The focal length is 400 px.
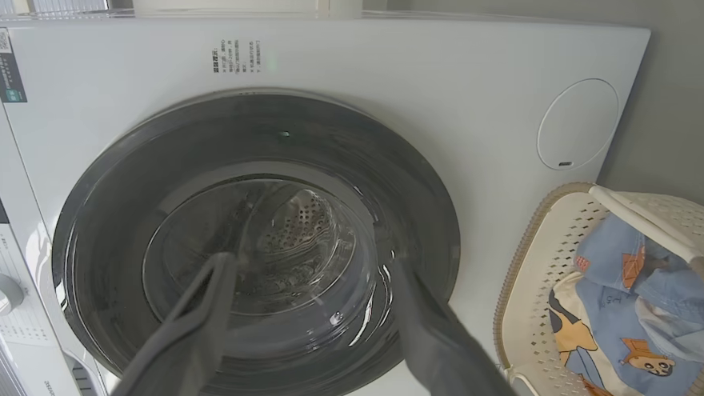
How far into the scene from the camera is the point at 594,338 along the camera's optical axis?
47.7 centimetres

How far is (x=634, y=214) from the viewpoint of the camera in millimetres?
355

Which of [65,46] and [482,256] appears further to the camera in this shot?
[482,256]

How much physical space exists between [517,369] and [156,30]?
56.9cm

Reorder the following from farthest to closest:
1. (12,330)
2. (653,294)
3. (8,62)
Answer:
(12,330), (653,294), (8,62)

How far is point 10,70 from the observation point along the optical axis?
0.308 m

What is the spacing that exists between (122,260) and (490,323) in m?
0.512

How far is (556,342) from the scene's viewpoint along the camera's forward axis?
0.536 m

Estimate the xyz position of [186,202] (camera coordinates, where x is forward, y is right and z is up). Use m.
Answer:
(0.401, -0.177, -0.006)

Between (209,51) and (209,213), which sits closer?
(209,51)

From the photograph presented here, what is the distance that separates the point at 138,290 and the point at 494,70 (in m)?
0.467

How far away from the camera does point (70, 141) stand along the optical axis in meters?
0.346

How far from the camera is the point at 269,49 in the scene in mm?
359

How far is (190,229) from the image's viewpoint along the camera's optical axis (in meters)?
0.444

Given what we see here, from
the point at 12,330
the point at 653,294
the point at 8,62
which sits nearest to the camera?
the point at 8,62

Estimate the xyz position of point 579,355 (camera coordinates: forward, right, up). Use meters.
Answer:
(0.506, 0.274, -0.192)

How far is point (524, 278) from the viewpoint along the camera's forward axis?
0.525 metres

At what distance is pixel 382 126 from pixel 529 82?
183 millimetres

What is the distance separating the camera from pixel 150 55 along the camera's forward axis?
0.334 meters

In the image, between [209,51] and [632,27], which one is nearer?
[209,51]

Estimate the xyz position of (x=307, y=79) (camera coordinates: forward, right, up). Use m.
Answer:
(0.381, -0.044, 0.115)

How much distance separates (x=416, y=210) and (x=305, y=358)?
27.5cm

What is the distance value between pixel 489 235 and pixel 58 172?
50.2cm
